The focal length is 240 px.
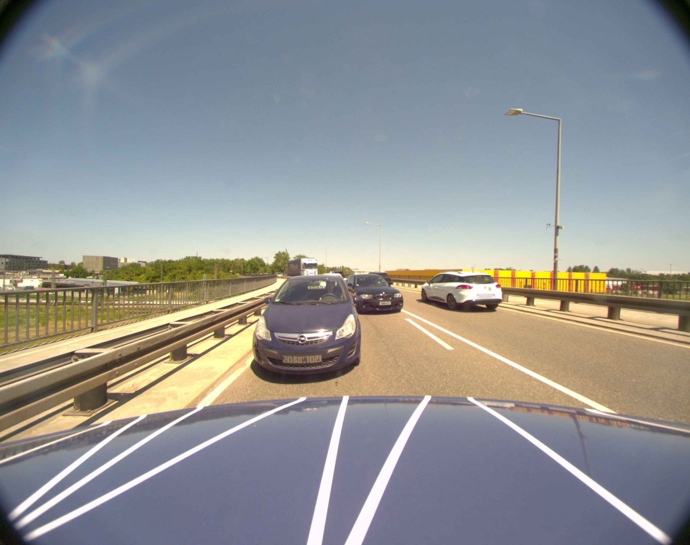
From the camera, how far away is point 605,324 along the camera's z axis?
21.6ft

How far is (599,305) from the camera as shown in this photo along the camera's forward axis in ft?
21.6

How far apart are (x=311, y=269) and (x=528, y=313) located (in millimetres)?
35508

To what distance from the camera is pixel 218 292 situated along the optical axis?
10.9 meters

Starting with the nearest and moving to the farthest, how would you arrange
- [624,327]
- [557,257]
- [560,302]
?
[624,327], [560,302], [557,257]

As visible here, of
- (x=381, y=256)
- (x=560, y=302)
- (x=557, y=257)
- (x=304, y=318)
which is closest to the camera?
(x=304, y=318)

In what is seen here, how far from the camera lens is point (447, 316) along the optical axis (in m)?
8.49

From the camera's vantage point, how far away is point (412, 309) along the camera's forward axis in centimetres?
1019

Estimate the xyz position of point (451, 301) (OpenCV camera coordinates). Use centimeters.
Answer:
(383, 96, 880)

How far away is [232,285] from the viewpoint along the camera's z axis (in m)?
12.5

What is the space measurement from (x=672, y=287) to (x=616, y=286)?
4.74 ft

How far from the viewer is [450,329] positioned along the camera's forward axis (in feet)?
22.0

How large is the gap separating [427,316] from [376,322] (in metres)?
2.04

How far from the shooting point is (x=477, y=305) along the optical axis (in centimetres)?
778

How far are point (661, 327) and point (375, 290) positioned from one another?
7.59m

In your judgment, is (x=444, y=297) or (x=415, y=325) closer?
(x=415, y=325)

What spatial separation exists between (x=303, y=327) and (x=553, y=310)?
9.82 meters

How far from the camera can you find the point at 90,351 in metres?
4.55

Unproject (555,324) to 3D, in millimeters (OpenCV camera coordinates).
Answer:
(6080, 1422, 7028)

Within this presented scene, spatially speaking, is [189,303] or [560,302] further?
[189,303]

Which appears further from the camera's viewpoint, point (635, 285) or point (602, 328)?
point (635, 285)

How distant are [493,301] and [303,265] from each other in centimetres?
3759

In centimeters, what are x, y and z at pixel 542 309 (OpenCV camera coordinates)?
(754, 130, 933)
